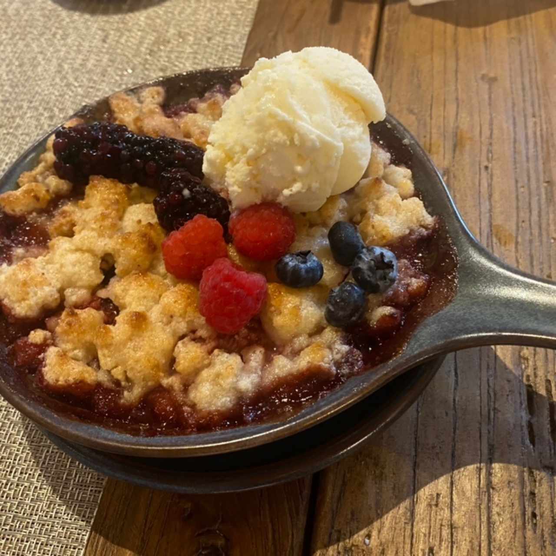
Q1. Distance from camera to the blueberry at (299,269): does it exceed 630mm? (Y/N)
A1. N

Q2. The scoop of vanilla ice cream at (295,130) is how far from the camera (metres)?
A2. 0.268m

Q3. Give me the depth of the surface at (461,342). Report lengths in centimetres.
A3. 26.3cm

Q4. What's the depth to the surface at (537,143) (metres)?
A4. 0.391m

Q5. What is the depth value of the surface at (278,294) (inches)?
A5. 10.7in

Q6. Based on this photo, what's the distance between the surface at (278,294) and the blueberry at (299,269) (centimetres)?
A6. 1.1cm

